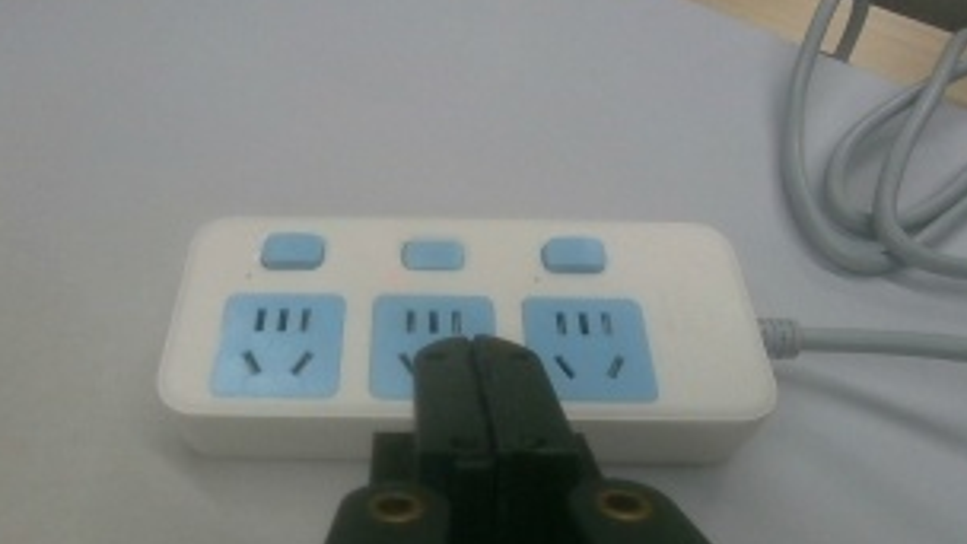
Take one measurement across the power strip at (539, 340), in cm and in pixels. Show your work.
Actual size ≈ 16.4 cm
Edge pixels: (170, 335), (762, 344)
Size in pixels = √((762 - 170)² + (344 - 335)²) = 592 px
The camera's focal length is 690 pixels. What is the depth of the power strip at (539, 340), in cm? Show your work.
Distance from the camera = focal length · actual size / size in pixels = 690 · 16.4 / 592 = 19.1 cm
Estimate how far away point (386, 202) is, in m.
0.262
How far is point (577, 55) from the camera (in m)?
0.313
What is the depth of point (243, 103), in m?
0.293
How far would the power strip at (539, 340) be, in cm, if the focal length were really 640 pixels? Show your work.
Distance from the camera = focal length · actual size / size in pixels = 640 · 16.4 / 592 = 17.7 cm
